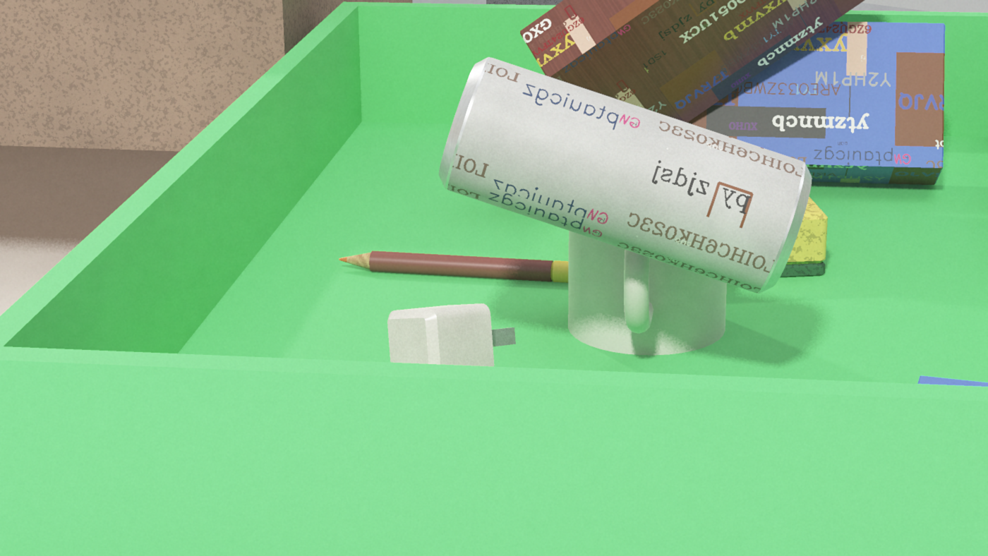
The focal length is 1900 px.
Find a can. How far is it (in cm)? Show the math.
Location: (625, 176)
Opposite edges: (453, 118), (798, 233)
Apparent span = sqrt((798 - 453)^2 + (233 - 118)^2) = 364 px
Physical span: about 13.3 cm
Depth = focal length * physical span / apparent span = 1900 * 13.3 / 364 = 69.4 cm
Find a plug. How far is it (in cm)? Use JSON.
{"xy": [446, 335], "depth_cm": 67.2}
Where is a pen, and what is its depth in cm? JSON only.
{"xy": [462, 266], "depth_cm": 88.6}
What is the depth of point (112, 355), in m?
0.601
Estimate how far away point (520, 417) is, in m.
0.581
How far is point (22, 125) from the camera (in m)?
1.131
